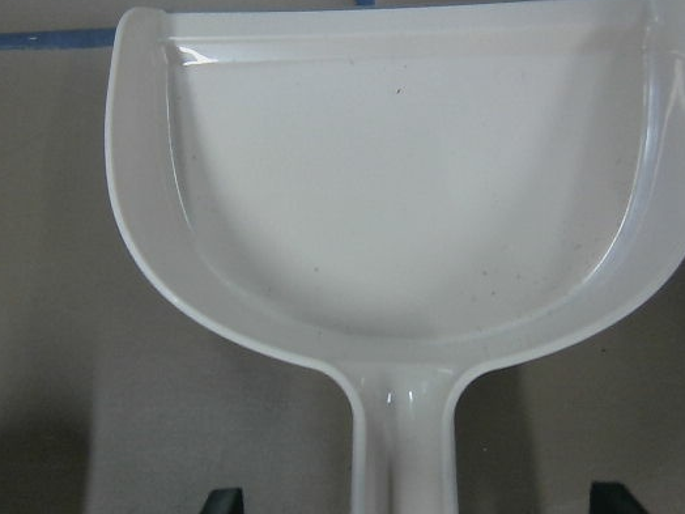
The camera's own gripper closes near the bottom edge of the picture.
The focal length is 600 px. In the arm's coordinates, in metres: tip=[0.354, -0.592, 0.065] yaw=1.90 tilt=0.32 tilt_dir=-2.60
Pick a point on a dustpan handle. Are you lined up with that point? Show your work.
Dustpan handle: pixel (398, 493)
Going straight down, the gripper lands at: (413, 491)
Gap right in the picture ≈ -0.005 m
Gap up in the picture ≈ 0.000 m
Picture right, in the arm's axes = (cos(yaw), sin(yaw)) = (cos(1.90), sin(1.90)) = (-0.323, 0.946)
Picture up, in the arm's axes = (-sin(yaw), cos(yaw)) = (-0.946, -0.323)
Move = gap right × picture right + gap up × picture up = -0.005 × (-0.323, 0.946) + 0.000 × (-0.946, -0.323) = (0.002, -0.005) m
New position = tip + move = (0.354, -0.592) + (0.002, -0.005) = (0.356, -0.597) m
Length of the move = √(0.002² + (-0.005)²) = 0.005 m
Lined up (within 0.02 m)? 0.005 < 0.02, so yes
